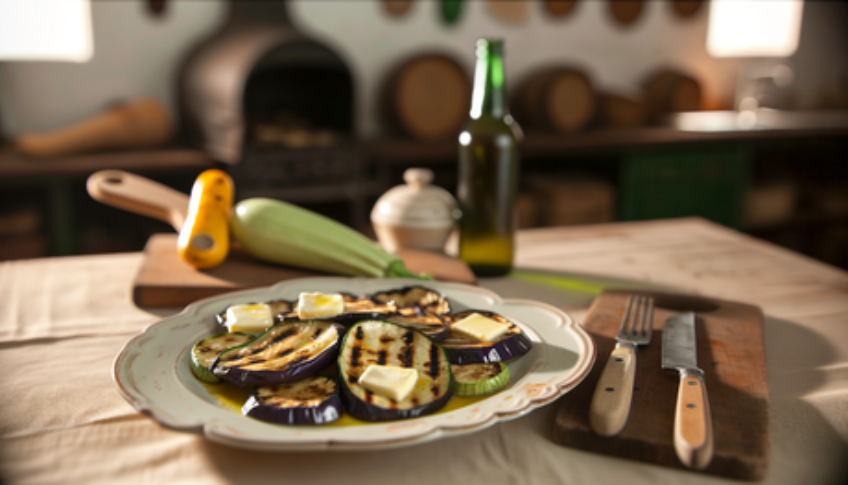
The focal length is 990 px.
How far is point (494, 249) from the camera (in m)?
1.139
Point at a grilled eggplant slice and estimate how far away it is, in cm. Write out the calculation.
Location: (281, 354)
Endpoints: (214, 373), (340, 336)
Apparent size = sqrt((340 - 214)**2 + (373 - 336)**2) = 131 px
Physical size ~ 9.7 cm
Depth = focal length * physical size / apparent size = 990 * 9.7 / 131 = 73.3 cm
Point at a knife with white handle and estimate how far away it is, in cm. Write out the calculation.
Location: (688, 393)
Endpoints: (677, 316), (699, 469)
Apparent size = sqrt((699 - 677)**2 + (469 - 316)**2) = 155 px
Physical size ~ 10.9 cm
Depth = focal length * physical size / apparent size = 990 * 10.9 / 155 = 69.6 cm
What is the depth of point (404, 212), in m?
1.183
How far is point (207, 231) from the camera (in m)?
1.079
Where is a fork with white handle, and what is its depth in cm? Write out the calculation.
Location: (622, 369)
Endpoints: (601, 434), (644, 297)
Apparent size = sqrt((644 - 601)**2 + (434 - 297)**2) = 144 px
Physical size ~ 10.7 cm
Depth = focal length * physical size / apparent size = 990 * 10.7 / 144 = 73.6 cm
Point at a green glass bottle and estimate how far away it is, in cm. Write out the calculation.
Location: (489, 170)
Endpoints: (487, 275), (489, 39)
Apparent size = sqrt((489 - 487)**2 + (275 - 39)**2) = 236 px
Physical size ~ 26.5 cm
Depth = focal length * physical size / apparent size = 990 * 26.5 / 236 = 111.2 cm
